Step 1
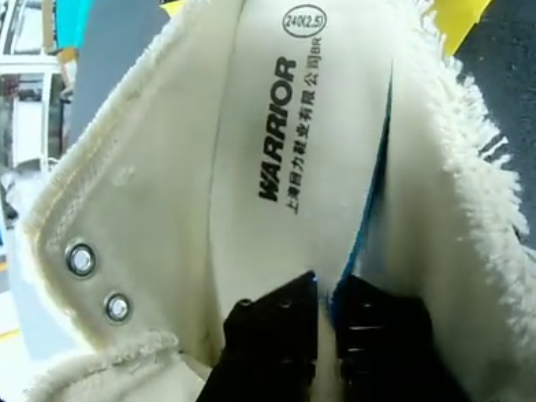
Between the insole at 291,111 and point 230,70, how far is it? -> Approximately 2.9 centimetres.
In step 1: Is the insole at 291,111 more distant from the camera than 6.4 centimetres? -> Yes.
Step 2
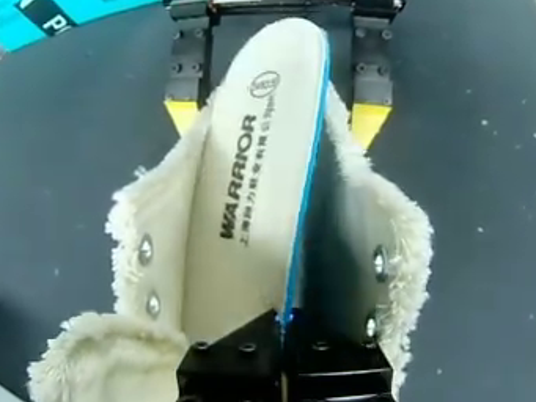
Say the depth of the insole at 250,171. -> Approximately 12.9 centimetres.
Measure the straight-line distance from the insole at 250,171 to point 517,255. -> Approximately 16.5 centimetres.
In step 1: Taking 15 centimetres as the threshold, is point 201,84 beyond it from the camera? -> No.
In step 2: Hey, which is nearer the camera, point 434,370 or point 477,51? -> Point 434,370.
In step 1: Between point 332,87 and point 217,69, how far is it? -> Approximately 4.2 centimetres.
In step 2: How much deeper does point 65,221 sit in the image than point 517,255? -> Approximately 5.6 centimetres.
